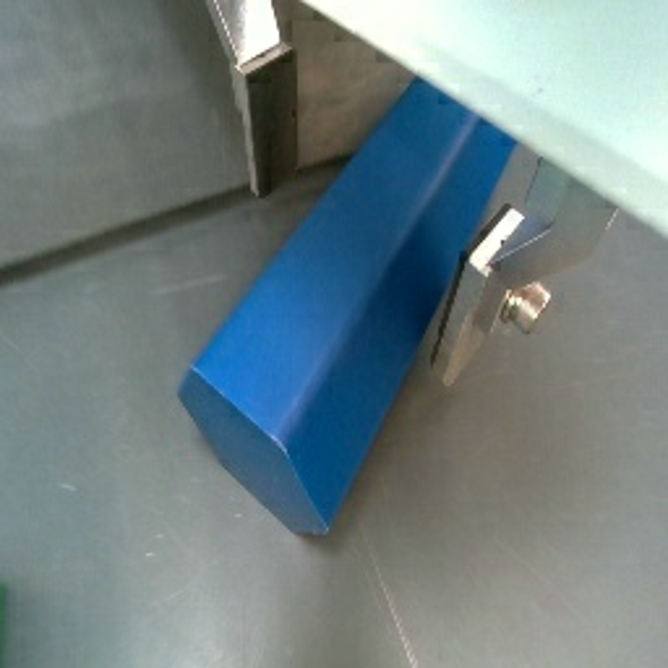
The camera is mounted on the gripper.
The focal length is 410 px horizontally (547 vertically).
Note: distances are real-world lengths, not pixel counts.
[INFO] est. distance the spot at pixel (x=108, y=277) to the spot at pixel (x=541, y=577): 6.8 in
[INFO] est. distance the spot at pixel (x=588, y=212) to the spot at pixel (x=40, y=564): 6.2 in
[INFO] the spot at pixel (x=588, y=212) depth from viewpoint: 3.6 in
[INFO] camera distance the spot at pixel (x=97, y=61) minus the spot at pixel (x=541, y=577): 1.5 in
